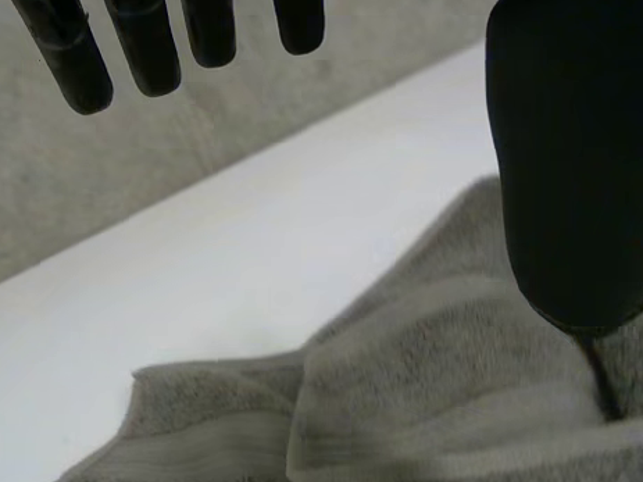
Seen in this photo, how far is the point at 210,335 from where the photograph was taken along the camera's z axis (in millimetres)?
492

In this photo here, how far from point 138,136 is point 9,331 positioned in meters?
0.272

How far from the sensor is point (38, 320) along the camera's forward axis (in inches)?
22.42

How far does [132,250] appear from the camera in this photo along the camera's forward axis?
2.073 feet

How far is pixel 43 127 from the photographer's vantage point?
2.050 ft

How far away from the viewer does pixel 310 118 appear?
2.584ft

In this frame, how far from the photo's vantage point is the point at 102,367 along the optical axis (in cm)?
49.0

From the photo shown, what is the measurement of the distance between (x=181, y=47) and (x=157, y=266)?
28.1 cm

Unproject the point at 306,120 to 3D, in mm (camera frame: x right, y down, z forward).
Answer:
(-22, -175, 784)

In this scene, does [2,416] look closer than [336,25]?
Yes

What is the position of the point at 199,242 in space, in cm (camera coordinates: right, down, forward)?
(-13.9, 0.1, 61.8)

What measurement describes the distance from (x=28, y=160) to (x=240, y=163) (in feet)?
0.864

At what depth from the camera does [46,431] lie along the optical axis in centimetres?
44.1

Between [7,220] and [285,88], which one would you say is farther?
[285,88]

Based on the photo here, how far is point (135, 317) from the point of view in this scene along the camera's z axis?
53.7cm

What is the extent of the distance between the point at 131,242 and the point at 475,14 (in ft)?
2.122

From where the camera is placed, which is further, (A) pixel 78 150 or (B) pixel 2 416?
(A) pixel 78 150

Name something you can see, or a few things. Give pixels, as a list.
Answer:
- towel (446, 439)
